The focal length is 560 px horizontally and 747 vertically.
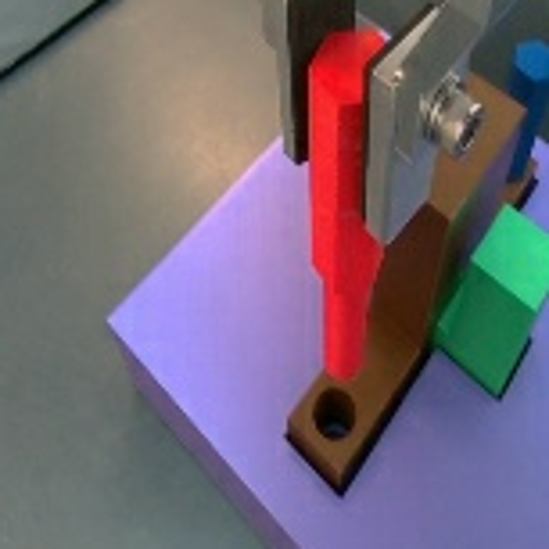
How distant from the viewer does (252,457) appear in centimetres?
25.0

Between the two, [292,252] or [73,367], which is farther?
[73,367]

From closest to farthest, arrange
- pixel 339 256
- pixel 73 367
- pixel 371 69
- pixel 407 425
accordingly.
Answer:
pixel 371 69
pixel 339 256
pixel 407 425
pixel 73 367

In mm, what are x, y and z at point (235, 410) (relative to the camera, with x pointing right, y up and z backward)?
(-18, -47, -260)

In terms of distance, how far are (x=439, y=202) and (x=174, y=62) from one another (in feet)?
1.000

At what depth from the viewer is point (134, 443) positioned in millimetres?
314

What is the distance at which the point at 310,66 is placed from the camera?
137 mm

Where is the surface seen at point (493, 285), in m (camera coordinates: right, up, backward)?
(0.089, -0.003, -0.221)

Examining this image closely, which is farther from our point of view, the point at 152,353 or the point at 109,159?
the point at 109,159

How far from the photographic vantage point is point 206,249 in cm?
30.2

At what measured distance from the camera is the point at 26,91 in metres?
0.444

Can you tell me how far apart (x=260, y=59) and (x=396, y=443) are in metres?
0.282

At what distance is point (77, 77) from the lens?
0.449 m

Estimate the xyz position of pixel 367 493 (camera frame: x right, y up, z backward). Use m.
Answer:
(0.041, -0.071, -0.239)

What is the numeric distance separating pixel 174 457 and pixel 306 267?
10.6 centimetres

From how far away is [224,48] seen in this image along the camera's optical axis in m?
0.457

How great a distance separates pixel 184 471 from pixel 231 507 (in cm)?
3.0

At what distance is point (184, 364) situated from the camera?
0.272 meters

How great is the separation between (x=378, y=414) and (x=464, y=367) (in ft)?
0.161

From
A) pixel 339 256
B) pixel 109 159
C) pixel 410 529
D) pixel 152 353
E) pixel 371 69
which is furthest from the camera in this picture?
pixel 109 159

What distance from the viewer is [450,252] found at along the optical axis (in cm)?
21.9

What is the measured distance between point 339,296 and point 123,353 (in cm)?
15.5
